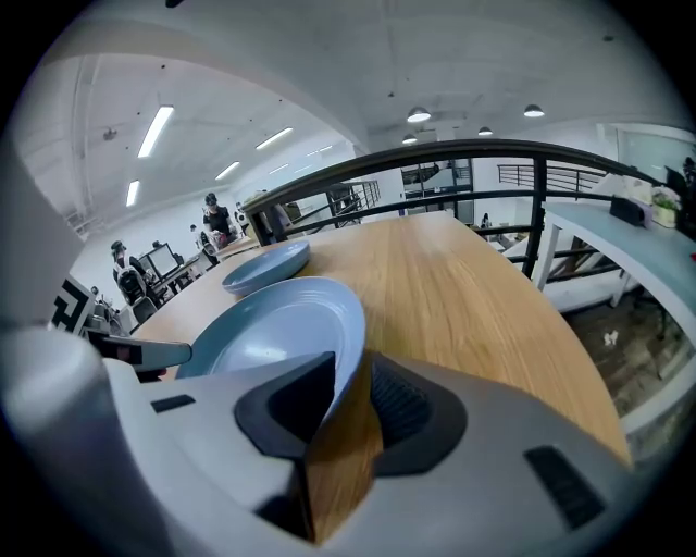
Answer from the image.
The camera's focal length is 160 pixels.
Operator: How much distance separates the camera from pixel x=494, y=289 in feet?
Robot: 0.6 feet
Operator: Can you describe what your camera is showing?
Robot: A wide fisheye view shows my gripper at a wooden tabletop with blue dishes on it, next to a dark railing in a bright white room with people in the background.
Operator: which one closer to camera, the table at x=468, y=295 or pixel x=462, y=176?
Robot: The table at x=468, y=295
Operator: How far is pixel x=335, y=123 from where the picture was taken in feet?
Robot: 7.6 feet
Operator: Using depth, how far is the table at x=468, y=295 from pixel x=215, y=281 in feet?
Robot: 2.5 feet
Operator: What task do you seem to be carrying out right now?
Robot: I seem to be gripping the rim of a blue plate to pick it up or put it down on the wooden table.
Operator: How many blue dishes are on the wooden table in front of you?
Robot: There are two blue dishes on the wooden table.
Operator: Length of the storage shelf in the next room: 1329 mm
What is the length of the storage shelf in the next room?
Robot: The storage shelf in the next room is 1329 mm long.
